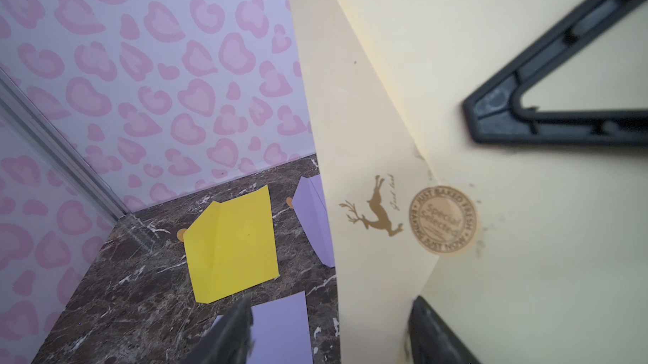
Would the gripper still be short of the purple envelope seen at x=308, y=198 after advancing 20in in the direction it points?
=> no
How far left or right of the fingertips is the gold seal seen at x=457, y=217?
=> From here, 1.7in to the right.
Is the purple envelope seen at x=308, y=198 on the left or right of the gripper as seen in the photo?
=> The purple envelope seen at x=308, y=198? left.
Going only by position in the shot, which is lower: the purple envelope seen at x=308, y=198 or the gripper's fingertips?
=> In the shot, the gripper's fingertips appear lower than the purple envelope seen at x=308, y=198.
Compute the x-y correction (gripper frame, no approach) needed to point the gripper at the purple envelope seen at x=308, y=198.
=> The gripper should go 1.5in to the left and 6.4in down.
